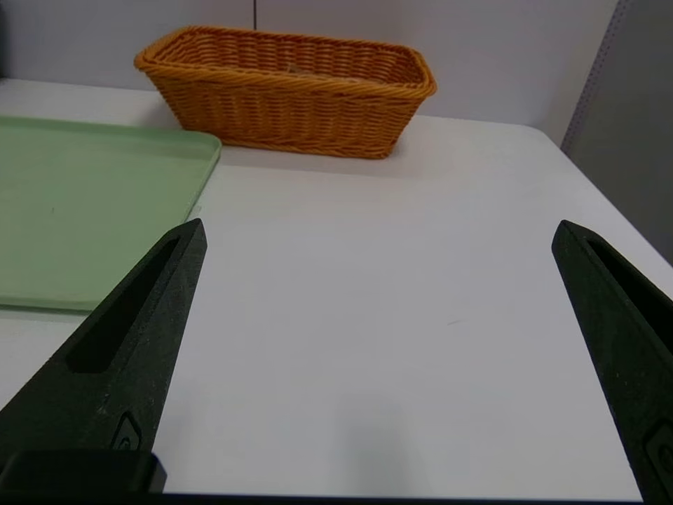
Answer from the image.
the orange basket at (287, 94) range from camera - 431 millimetres
point (266, 21) range from camera - 578 millimetres
point (411, 475) range from camera - 212 millimetres
point (466, 62) range from camera - 597 millimetres
point (390, 43) range from camera - 567 millimetres
point (195, 203) range from camera - 385 millimetres
